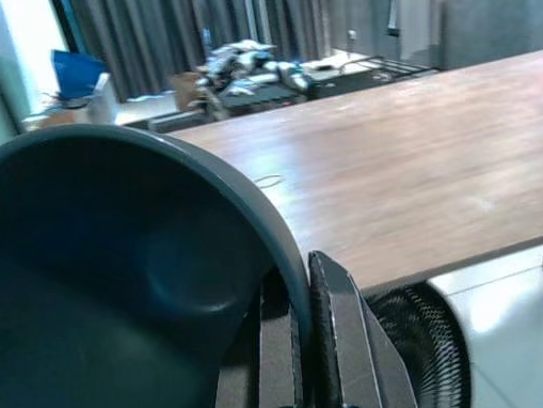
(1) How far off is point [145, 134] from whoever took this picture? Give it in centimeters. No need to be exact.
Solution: It's about 9 centimeters away.
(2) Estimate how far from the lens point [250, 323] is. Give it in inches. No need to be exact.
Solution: It's roughly 3 inches from the lens.
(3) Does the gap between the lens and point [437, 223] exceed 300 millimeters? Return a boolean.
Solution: True
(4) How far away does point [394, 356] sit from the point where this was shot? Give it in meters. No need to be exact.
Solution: Roughly 0.08 meters from the viewpoint.
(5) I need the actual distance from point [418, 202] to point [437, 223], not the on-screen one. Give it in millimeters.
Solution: Roughly 52 millimeters.
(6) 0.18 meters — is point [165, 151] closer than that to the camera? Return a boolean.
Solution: True
